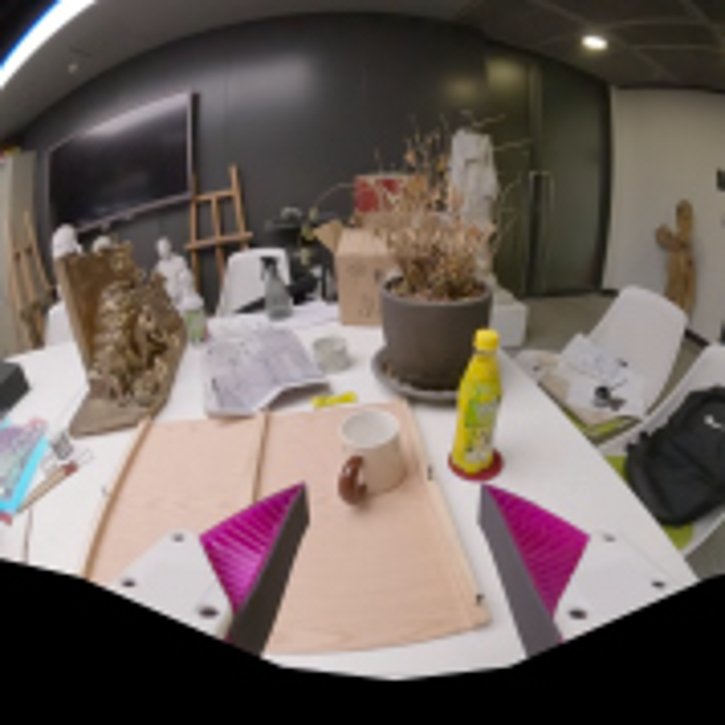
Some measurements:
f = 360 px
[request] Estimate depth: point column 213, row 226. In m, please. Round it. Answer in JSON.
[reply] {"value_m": 2.4}
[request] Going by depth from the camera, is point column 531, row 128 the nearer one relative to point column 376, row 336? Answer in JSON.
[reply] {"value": false}
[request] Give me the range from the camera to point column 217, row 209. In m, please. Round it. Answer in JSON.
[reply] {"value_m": 2.3}
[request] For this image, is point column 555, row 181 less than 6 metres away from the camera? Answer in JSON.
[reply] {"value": true}
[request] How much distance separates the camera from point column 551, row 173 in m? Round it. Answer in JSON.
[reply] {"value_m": 2.7}
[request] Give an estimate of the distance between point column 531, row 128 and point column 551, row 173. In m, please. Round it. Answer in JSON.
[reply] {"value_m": 0.5}
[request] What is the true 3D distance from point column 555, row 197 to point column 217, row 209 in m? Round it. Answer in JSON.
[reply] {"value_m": 3.1}
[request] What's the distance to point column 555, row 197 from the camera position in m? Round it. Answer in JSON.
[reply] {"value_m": 2.9}
